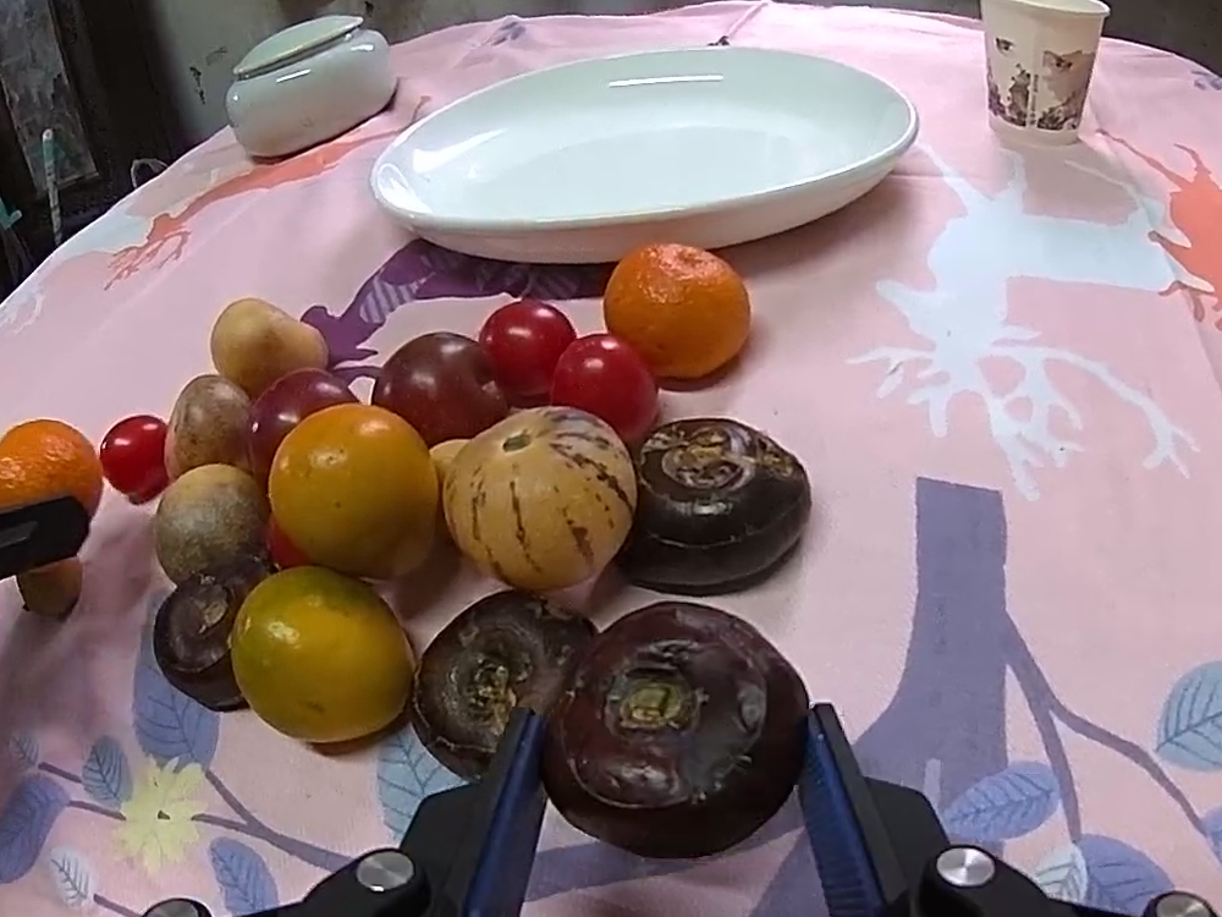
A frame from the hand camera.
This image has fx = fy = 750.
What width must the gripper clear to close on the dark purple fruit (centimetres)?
3.9cm

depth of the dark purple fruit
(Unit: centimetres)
10.7cm

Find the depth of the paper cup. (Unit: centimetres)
28.8cm

